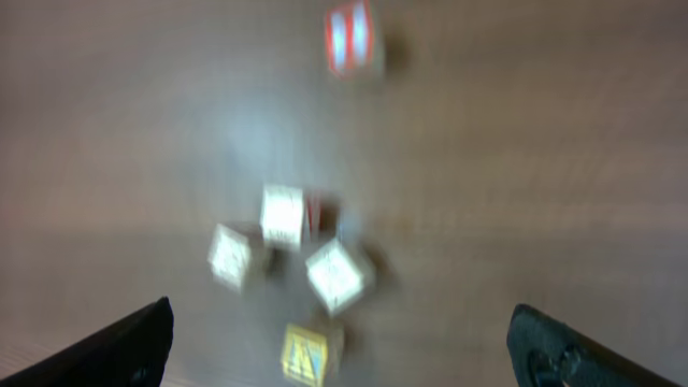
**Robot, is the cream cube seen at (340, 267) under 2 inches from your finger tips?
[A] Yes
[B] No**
B

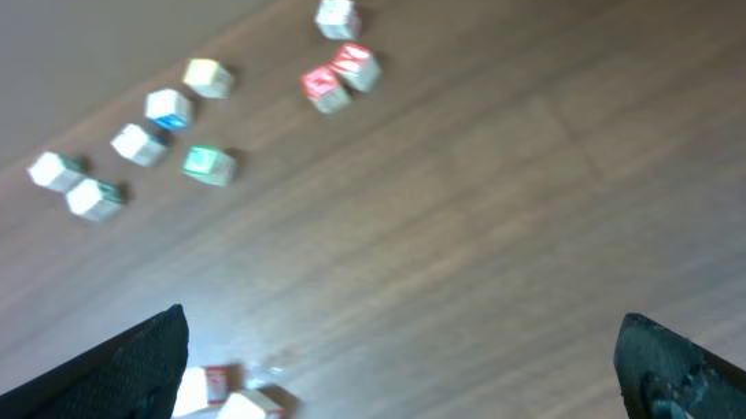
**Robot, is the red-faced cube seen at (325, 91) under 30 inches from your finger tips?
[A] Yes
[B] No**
A

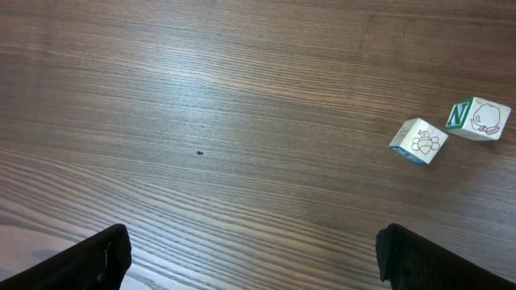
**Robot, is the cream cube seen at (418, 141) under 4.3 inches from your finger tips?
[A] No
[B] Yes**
A

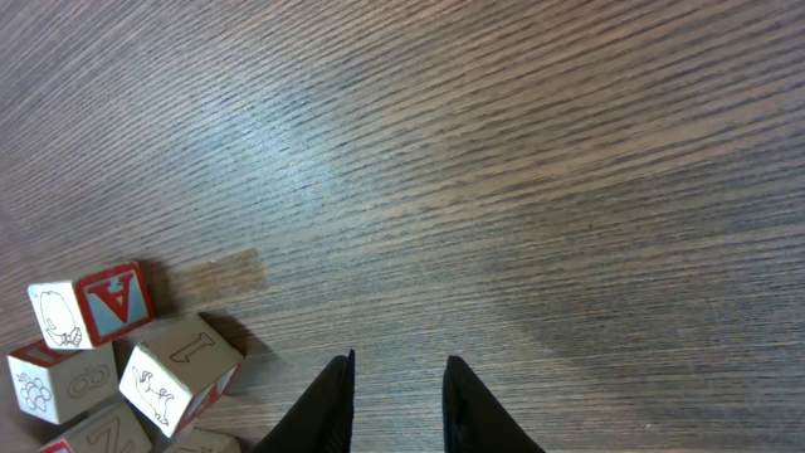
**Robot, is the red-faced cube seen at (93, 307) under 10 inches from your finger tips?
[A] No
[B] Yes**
B

